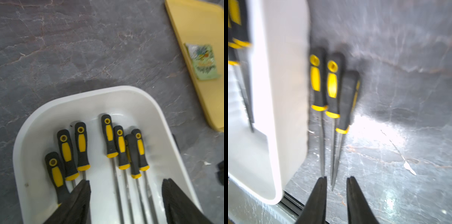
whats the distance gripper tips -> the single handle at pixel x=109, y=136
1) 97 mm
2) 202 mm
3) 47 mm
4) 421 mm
1)
